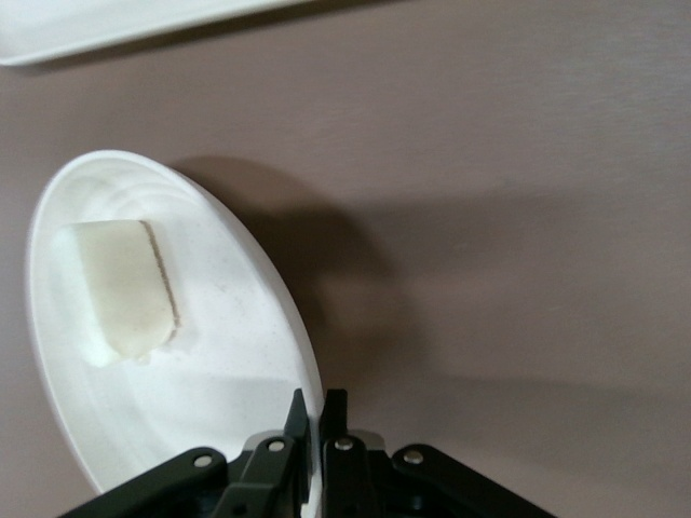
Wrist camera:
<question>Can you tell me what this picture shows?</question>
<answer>A black gripper is at the rim of a round white dish with a small cream-coloured block on it, above a plain brownish-grey surface with part of another white item at the top left.</answer>
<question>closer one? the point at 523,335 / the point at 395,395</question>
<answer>The point at 523,335.</answer>
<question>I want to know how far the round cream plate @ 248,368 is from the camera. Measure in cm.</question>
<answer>~17.4 centimeters.</answer>
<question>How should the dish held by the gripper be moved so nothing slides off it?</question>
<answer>Keep a firm grip on its rim and move it slowly while holding it as level as possible.</answer>
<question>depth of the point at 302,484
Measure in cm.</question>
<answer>~12.5 centimeters.</answer>
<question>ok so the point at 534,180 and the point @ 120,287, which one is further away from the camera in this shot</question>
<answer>The point @ 120,287.</answer>
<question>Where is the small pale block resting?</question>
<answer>It is resting on the round white dish.</answer>
